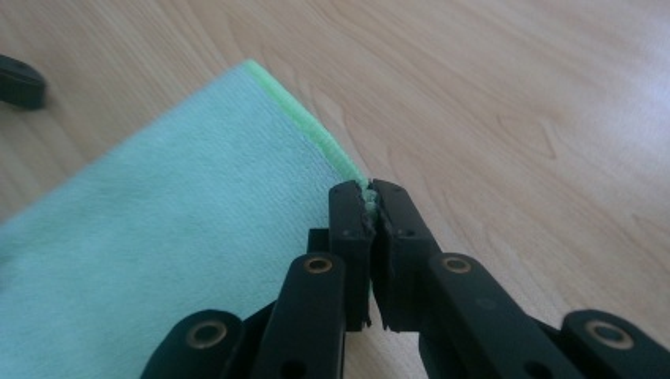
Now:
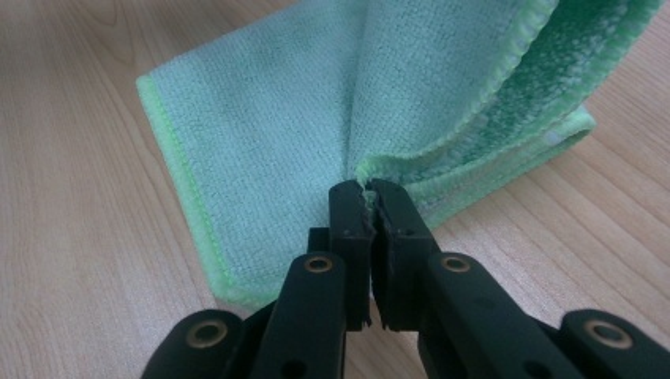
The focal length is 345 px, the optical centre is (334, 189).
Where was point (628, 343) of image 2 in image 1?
on the gripper
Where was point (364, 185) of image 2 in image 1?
moved
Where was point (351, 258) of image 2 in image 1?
on the gripper
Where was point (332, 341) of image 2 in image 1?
on the gripper
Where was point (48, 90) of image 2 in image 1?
out of view
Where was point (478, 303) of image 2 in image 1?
on the gripper
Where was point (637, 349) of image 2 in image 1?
on the gripper
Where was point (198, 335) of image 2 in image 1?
on the gripper
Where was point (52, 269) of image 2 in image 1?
out of view
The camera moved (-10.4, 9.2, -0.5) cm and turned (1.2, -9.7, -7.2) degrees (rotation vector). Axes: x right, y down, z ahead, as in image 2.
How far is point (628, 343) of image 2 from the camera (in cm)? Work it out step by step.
Match in image 1: it moves with the camera, so can't triangulate
Depth ≈ 5.2 cm
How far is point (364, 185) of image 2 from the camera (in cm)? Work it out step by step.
Match in image 1: it moved, so can't triangulate
Depth ≈ 10.6 cm
